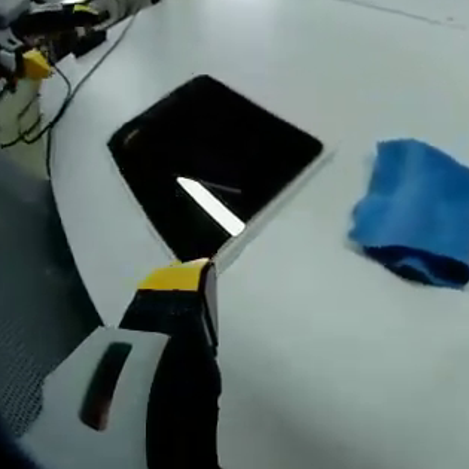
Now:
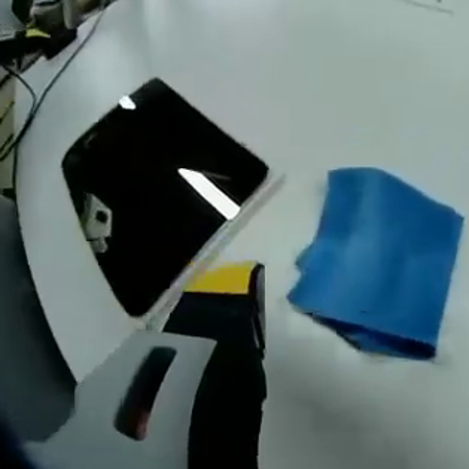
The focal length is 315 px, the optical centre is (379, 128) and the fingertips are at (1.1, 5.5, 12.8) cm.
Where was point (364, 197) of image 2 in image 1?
[406, 162]
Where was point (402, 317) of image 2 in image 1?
[443, 244]
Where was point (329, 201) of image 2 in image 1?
[378, 165]
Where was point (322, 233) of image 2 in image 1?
[373, 189]
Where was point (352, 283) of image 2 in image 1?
[400, 224]
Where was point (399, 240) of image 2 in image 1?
[436, 193]
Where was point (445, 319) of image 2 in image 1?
out of view
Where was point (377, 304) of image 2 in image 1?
[422, 237]
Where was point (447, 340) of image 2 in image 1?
out of view
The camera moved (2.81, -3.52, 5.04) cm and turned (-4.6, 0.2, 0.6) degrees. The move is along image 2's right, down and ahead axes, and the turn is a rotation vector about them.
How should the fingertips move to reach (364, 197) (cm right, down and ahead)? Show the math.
In image 1: (406, 162)
Lens distortion: small
Without the rotation = (406, 162) rotated by (4.6, -0.2, -0.6) degrees = (405, 136)
Parallax in y = 136 - 197 = -61 px
Pixels from centre = 136 - 128 = 8 px
Depth = (focal length * move down - pixels from centre * move ahead) / parallax = (315 * (-3.52) - 8 * 5.04) / (-61) = (-1108.8 - 40.32) / (-61) = -1149.12 / (-61) = 18.8 cm
Right of the camera = (x - centre x) * depth / focal length = (364 - 379) * 18.8 / 315 = -0.9 cm
Down from the camera = (y - centre y) * depth / focal length = (197 - 128) * 18.8 / 315 = 4.1 cm
Offset = (right, down, depth) - fingertips = (-0.9, 4.1, 18.8) - (1.1, 5.5, 12.8) = (-2.0, -1.4, 6.0) cm
Between the fingers? no
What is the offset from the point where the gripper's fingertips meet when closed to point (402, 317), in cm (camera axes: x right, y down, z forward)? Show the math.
In image 1: (443, 244)
Lens distortion: too large to triangulate
Estimated depth: about 13.4 cm
Right of the camera: about 1.1 cm
Down from the camera: about 9.3 cm
Offset = (right, down, depth) - fingertips = (1.1, 9.3, 13.4) - (1.1, 5.5, 12.8) = (0.0, 3.8, 0.6) cm
Between the fingers? no
